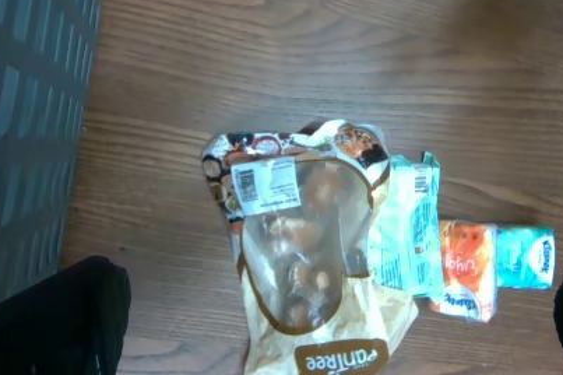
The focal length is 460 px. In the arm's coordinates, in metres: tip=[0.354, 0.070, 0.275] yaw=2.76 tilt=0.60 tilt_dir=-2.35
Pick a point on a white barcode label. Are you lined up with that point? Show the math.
White barcode label: at (263, 179)
Spot straight below the gripper: (248, 199)
Gap right in the picture ≈ 0.010 m
Gap up in the picture ≈ 0.015 m
Picture right, in the arm's axes = (cos(yaw), sin(yaw)) = (cos(2.76), sin(2.76)) = (-0.928, 0.372)
Picture up, in the arm's axes = (-sin(yaw), cos(yaw)) = (-0.372, -0.928)
Move = gap right × picture right + gap up × picture up = 0.010 × (-0.928, 0.372) + 0.015 × (-0.372, -0.928) = (-0.015, -0.010) m
Goal = tip + move = (0.354, 0.070) + (-0.015, -0.010) = (0.339, 0.060) m
Distance to move = √((-0.015)² + (-0.010)²) = 0.018 m
Lined up (within 0.02 m)? 0.018 < 0.02, so yes
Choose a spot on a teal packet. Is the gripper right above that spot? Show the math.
Teal packet: at (524, 251)
Spot straight below the gripper: (248, 199)
Gap right in the picture ≈ 0.242 m
Gap up in the picture ≈ -0.048 m
Picture right, in the arm's axes = (cos(yaw), sin(yaw)) = (cos(2.76), sin(2.76)) = (-0.928, 0.372)
Picture up, in the arm's axes = (-sin(yaw), cos(yaw)) = (-0.372, -0.928)
Move = gap right × picture right + gap up × picture up = 0.242 × (-0.928, 0.372) + (-0.048) × (-0.372, -0.928) = (-0.207, 0.135) m
Goal = tip + move = (0.354, 0.070) + (-0.207, 0.135) = (0.147, 0.205) m
Distance to move = √((-0.207)² + 0.135²) = 0.247 m
Lined up (within 0.02 m)? 0.247 ≥ 0.02, so no
